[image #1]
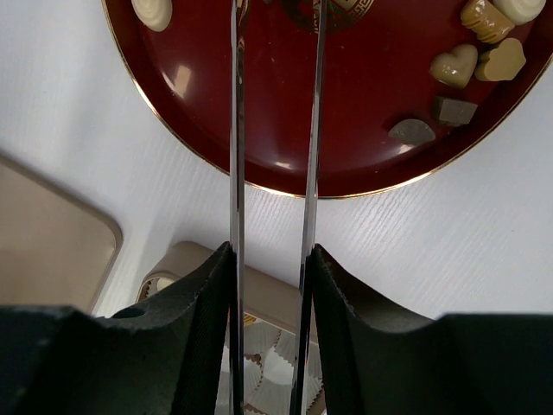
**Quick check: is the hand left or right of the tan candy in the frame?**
Left

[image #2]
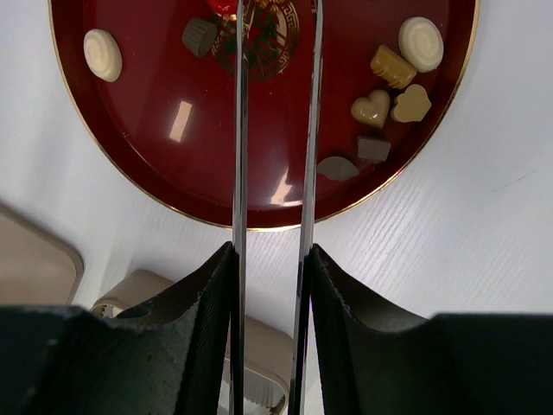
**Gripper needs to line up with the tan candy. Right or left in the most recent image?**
Right

